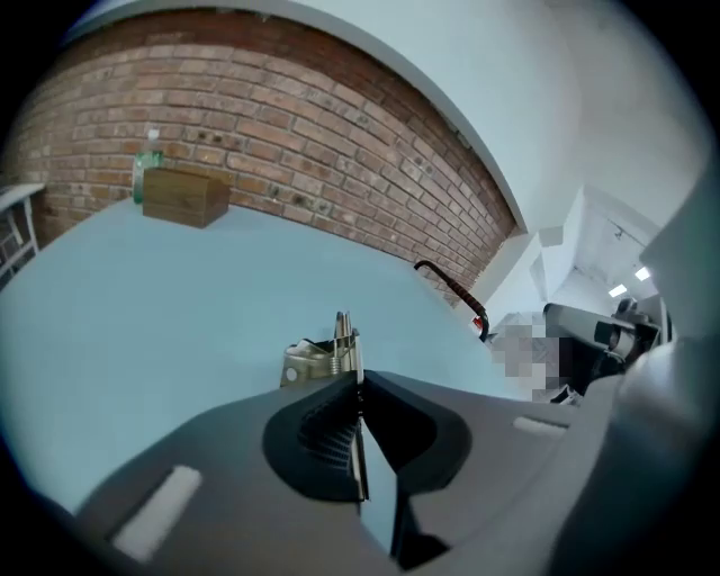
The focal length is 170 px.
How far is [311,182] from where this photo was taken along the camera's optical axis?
0.529 meters

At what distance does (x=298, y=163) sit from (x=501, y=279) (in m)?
1.547

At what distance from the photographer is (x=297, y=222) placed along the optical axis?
59.8 cm

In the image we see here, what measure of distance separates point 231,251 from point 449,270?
119.3 cm

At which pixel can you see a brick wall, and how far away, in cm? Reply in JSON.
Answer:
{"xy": [294, 136], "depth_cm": 41.6}

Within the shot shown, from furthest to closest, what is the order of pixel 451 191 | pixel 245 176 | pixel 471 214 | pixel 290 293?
1. pixel 471 214
2. pixel 451 191
3. pixel 245 176
4. pixel 290 293

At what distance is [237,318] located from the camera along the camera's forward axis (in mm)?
195

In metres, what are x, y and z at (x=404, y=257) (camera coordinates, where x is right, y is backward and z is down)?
(0.241, -0.881, -0.165)

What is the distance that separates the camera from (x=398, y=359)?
0.274 meters

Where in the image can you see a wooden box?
(181, 197)

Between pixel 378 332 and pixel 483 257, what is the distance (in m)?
1.293

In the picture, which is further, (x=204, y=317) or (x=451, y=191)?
(x=451, y=191)

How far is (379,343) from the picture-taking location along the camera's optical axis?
286 mm

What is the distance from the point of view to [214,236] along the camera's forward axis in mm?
298

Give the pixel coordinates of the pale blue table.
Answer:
(125, 316)

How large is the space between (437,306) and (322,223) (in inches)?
20.85

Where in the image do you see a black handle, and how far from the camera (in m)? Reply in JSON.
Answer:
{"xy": [469, 299], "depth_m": 0.572}

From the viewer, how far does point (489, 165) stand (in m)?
0.595

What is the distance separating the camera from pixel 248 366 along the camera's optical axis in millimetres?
158

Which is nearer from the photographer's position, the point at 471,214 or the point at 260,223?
the point at 260,223

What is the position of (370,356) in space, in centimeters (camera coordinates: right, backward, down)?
(1.8, -25.5, 10.7)
